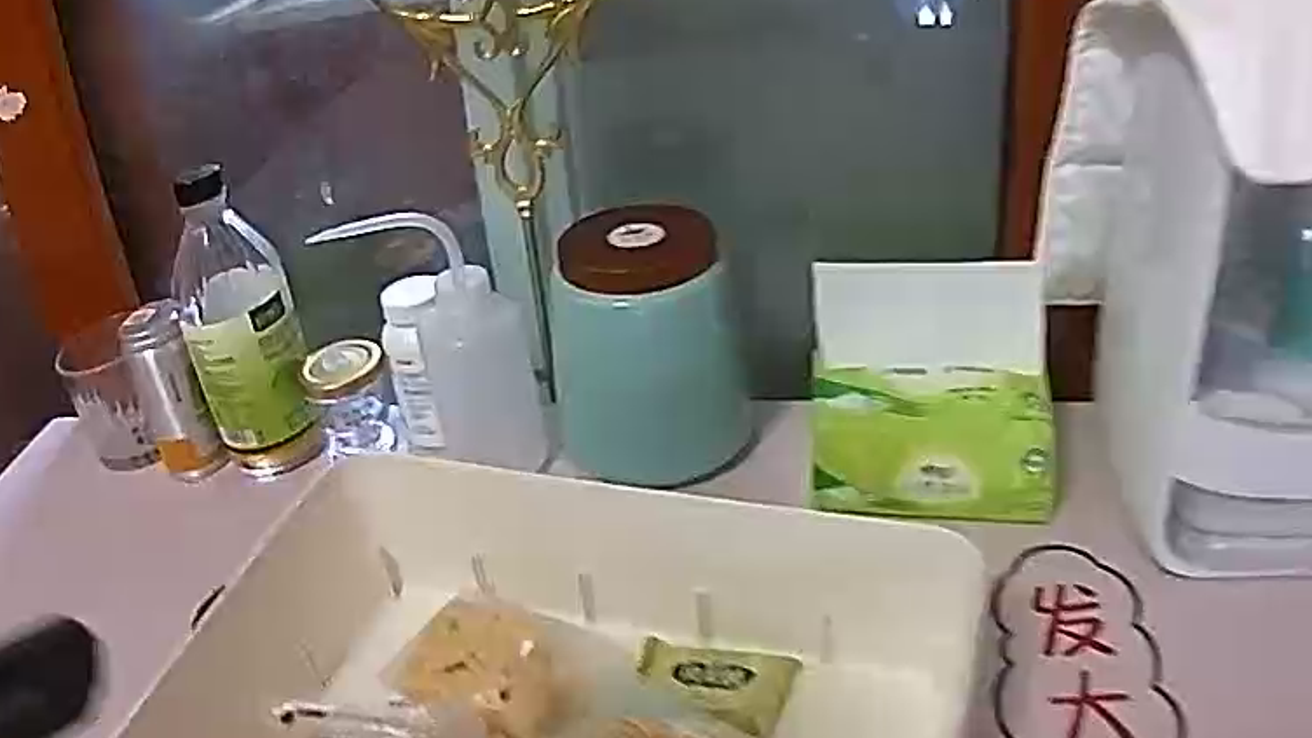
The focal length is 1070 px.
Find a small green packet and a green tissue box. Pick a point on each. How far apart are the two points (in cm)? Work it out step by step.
Small green packet: at (716, 681), depth: about 46.6 cm
Green tissue box: at (930, 437), depth: about 54.1 cm
Gap in the image plane: about 15.4 cm
Depth gap = 54.1 - 46.6 = 7.5 cm
Straight-line distance = sqrt(gap in the image plane^2 + depth gap^2) = sqrt(15.4^2 + 7.5^2) = 17.1 cm
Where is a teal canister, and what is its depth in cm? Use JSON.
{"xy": [651, 349], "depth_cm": 54.7}
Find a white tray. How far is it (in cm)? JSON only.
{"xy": [913, 576], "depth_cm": 44.8}
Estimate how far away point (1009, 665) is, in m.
0.489
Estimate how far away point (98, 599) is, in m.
0.541
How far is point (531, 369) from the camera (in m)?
0.586
